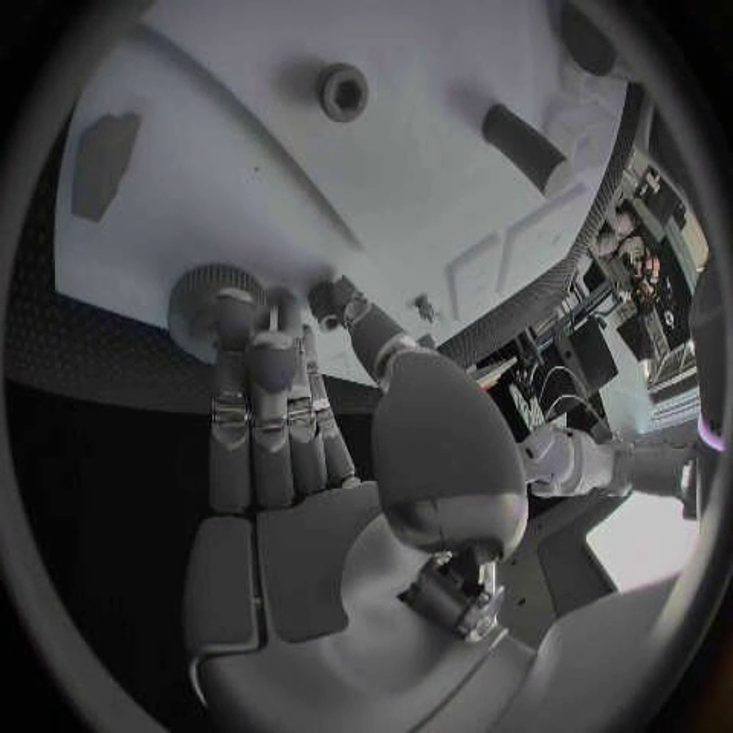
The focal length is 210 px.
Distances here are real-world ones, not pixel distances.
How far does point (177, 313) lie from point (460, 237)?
0.190m

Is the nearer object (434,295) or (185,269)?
(185,269)

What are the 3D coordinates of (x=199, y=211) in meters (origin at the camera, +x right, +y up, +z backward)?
(-0.067, 0.052, -0.060)

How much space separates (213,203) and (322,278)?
72mm

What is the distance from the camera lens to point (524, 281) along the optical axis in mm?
235

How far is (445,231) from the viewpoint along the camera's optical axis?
11.9 cm

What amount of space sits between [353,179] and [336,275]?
59 mm

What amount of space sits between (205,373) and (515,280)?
363 mm

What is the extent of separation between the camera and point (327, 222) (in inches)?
3.64

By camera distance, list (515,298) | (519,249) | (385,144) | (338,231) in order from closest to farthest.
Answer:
(385,144), (338,231), (519,249), (515,298)

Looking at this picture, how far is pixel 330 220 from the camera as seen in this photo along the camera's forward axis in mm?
93

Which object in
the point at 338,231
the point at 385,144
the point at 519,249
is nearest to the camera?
the point at 385,144

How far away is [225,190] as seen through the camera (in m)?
0.060

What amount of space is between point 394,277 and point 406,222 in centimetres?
4.6

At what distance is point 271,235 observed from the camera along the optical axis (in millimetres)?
86

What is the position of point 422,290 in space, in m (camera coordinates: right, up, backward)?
(0.054, 0.053, -0.172)

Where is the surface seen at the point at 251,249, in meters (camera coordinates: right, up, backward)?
(-0.054, 0.046, -0.087)

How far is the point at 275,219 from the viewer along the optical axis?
3.18 inches

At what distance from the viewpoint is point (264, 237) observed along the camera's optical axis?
0.086m

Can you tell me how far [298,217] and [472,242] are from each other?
131 mm

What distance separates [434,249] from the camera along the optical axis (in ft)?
0.434

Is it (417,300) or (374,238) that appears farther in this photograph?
(417,300)

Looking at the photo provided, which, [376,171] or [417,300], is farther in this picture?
[417,300]
